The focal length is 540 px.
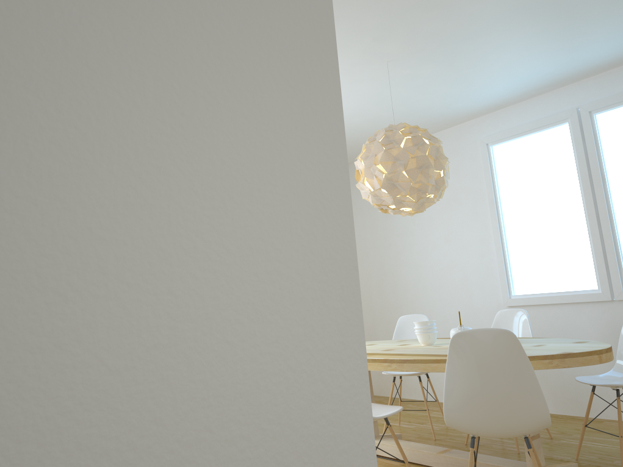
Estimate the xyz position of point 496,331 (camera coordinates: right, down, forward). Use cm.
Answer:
(76, 40, 224)

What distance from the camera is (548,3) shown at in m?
3.15

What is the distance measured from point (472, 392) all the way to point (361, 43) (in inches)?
89.0

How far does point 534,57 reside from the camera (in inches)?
154

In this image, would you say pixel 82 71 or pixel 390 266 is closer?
pixel 82 71

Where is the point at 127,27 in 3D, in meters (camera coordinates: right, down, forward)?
(-0.11, -0.13, 0.33)

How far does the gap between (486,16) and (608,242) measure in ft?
6.96

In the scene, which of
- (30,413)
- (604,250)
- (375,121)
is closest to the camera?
(30,413)

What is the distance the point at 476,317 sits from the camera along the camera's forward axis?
204 inches

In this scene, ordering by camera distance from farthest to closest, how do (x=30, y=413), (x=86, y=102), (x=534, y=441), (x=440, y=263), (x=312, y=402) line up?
(x=440, y=263) > (x=534, y=441) > (x=312, y=402) > (x=86, y=102) > (x=30, y=413)

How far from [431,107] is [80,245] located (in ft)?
15.7

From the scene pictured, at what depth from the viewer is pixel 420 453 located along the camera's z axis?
3.51m

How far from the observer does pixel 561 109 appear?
15.0ft

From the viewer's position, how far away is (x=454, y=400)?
7.74 feet

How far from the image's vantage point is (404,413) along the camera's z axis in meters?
5.11

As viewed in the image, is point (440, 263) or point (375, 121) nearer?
point (375, 121)

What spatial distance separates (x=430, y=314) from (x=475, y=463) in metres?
3.17

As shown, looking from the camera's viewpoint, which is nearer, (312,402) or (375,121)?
(312,402)

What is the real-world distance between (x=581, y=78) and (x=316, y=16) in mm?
4654

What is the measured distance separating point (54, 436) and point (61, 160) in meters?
0.14

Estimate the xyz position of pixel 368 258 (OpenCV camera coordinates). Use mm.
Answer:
(659, 284, 6303)

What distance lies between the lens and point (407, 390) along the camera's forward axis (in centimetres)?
582

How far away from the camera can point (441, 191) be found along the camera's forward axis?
359 centimetres
